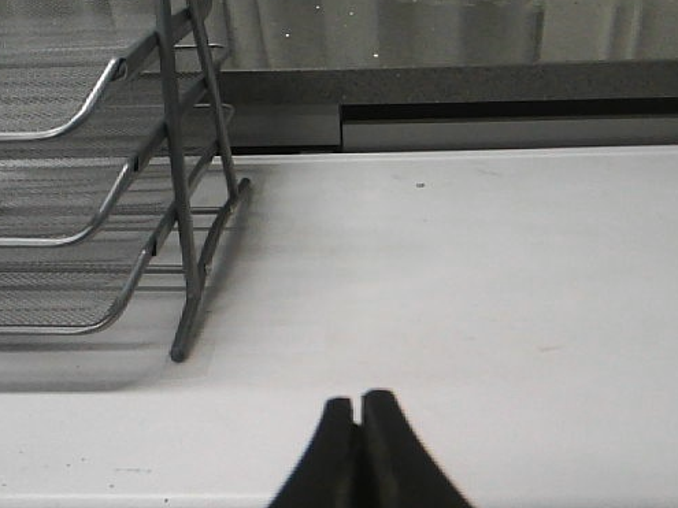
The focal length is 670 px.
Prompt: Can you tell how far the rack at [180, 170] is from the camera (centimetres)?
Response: 47.0 cm

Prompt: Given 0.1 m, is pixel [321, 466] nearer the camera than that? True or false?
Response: true

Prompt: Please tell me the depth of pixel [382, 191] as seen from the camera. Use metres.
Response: 0.666 m

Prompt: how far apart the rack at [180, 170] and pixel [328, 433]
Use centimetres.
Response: 39.7 cm

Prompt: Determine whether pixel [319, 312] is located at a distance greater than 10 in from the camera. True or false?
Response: true

